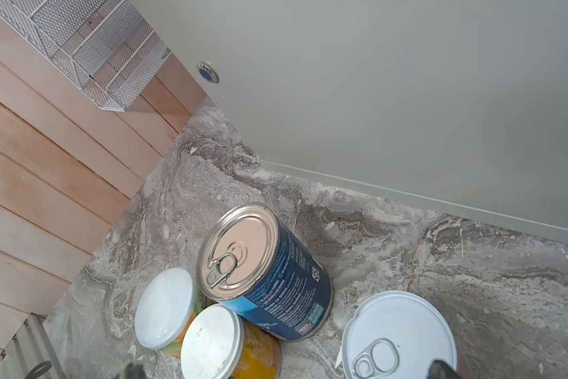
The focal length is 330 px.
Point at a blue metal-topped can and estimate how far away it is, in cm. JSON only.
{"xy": [260, 274], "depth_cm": 25.5}
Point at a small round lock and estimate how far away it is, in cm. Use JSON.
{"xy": [204, 68], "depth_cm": 35.3}
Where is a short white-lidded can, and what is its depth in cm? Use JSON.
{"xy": [398, 335], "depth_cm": 22.4}
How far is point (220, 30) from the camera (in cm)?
28.8
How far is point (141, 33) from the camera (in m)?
0.623
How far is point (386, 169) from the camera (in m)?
0.317
